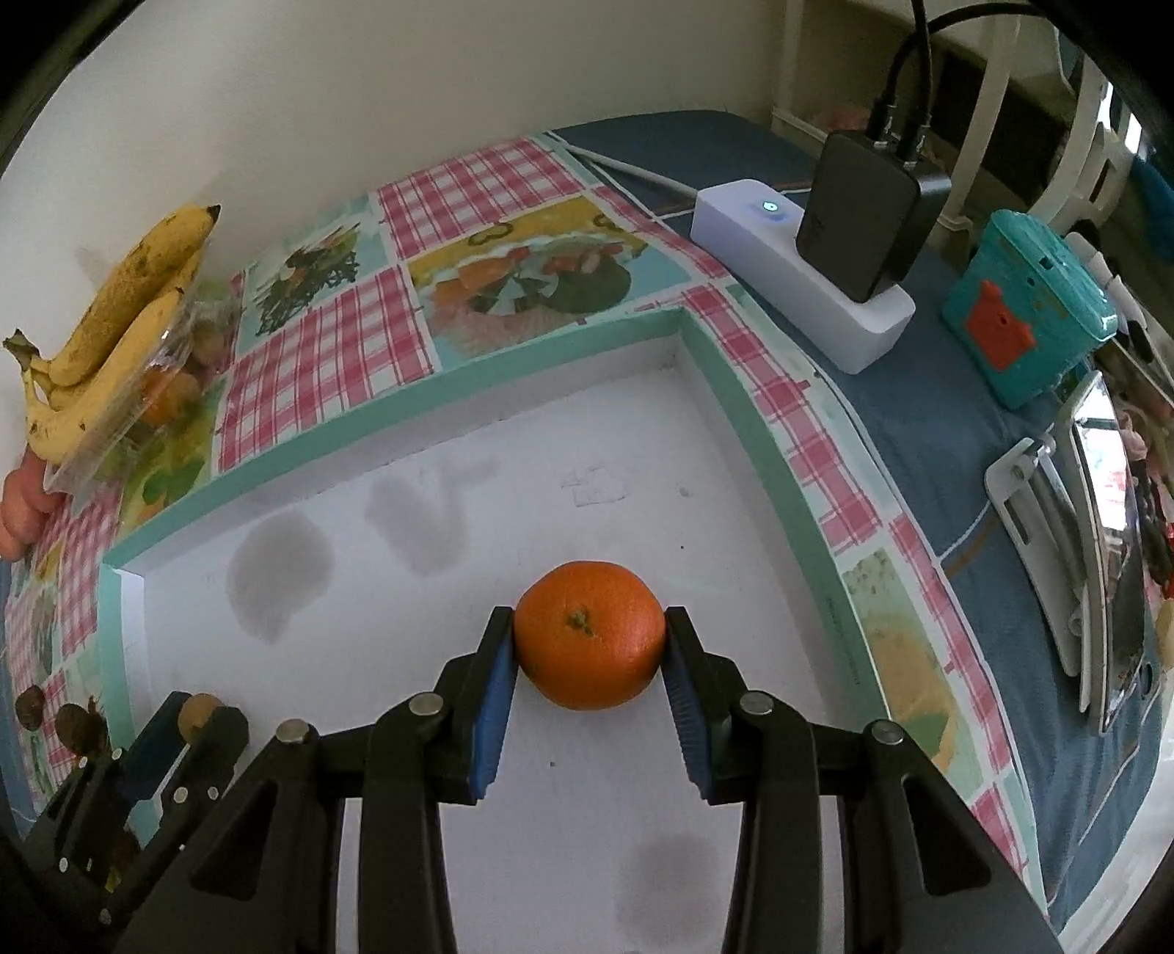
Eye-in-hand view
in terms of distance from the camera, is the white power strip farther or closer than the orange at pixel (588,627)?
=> farther
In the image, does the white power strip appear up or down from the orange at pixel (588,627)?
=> up
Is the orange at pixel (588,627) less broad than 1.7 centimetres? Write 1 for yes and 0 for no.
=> 0
